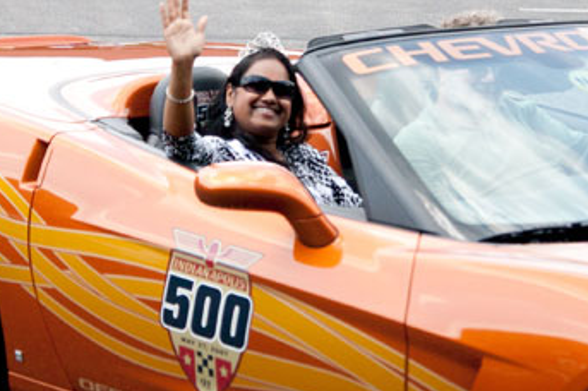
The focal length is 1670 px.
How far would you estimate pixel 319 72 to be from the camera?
4095 mm

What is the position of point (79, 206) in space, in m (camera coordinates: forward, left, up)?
(4.22, 0.54, -0.03)

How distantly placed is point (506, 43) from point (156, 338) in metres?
1.19

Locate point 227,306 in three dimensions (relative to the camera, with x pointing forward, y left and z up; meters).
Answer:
(3.87, 0.15, -0.26)

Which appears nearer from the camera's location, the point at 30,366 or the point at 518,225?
the point at 518,225

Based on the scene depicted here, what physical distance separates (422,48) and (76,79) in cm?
119

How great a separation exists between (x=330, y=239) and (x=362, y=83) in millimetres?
499

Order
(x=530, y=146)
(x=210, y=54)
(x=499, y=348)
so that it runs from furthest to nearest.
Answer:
(x=210, y=54) > (x=530, y=146) > (x=499, y=348)

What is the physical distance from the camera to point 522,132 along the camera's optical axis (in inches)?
159

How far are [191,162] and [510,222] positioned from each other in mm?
1067

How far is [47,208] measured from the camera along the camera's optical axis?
4.29m

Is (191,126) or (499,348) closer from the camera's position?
(499,348)

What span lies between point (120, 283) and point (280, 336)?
0.53m

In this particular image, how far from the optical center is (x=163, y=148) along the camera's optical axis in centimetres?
449

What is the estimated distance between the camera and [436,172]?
3.88 metres

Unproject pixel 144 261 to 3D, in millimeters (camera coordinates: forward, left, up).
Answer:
(4055, 362, -160)

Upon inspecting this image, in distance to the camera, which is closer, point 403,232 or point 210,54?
point 403,232

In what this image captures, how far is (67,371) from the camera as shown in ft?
14.1

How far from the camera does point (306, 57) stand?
417 centimetres

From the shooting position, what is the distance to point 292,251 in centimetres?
378

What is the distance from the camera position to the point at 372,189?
385 cm

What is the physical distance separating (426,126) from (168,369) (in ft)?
2.80

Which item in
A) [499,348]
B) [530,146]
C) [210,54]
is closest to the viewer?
[499,348]
